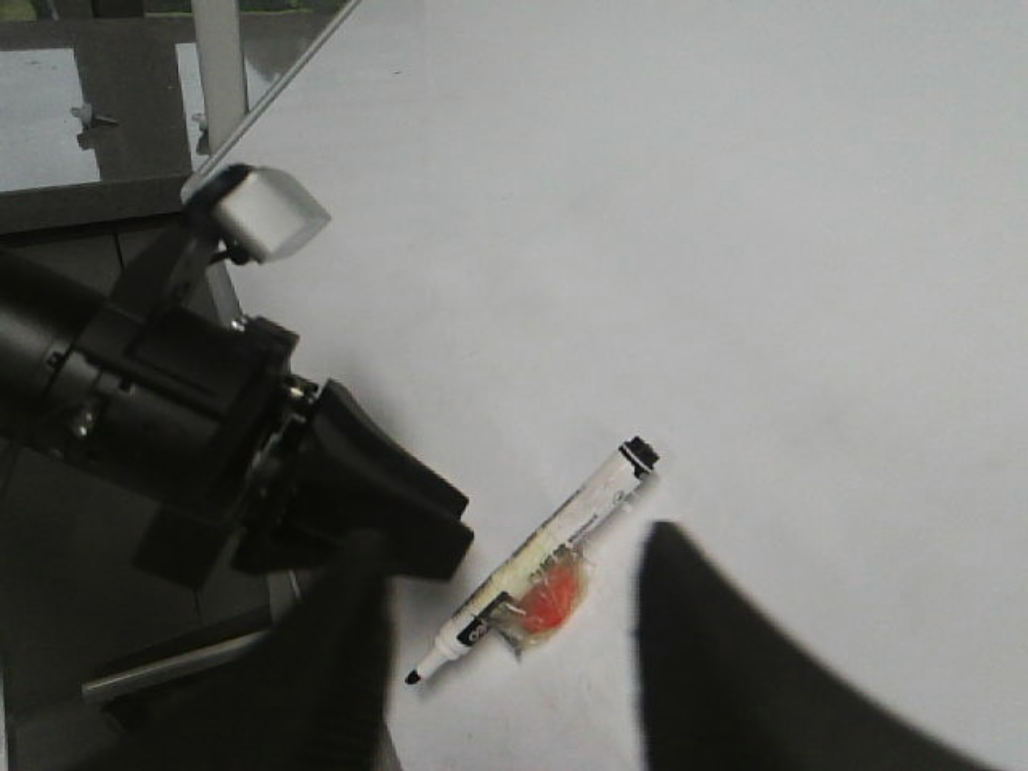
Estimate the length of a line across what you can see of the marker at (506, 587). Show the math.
Physical size ≈ 14.0 cm
Edges: (409, 683), (649, 446)
Size in the image = √((649 − 409)² + (683 − 446)²) = 337 px
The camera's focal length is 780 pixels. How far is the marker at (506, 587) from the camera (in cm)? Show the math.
Depth = focal length × physical size / size in the image = 780 × 14.0 / 337 = 32.4 cm
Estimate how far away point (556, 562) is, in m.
0.31
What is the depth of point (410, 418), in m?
0.42
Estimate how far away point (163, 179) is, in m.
0.78
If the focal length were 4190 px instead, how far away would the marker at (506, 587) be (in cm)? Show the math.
Depth = focal length × physical size / size in the image = 4190 × 14.0 / 337 = 174.1 cm
